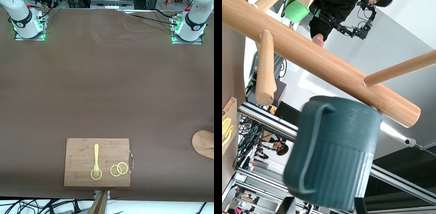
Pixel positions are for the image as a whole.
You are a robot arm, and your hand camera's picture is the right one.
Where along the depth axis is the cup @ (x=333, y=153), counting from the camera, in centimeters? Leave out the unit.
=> 16.4
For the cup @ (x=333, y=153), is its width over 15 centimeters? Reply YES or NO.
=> NO
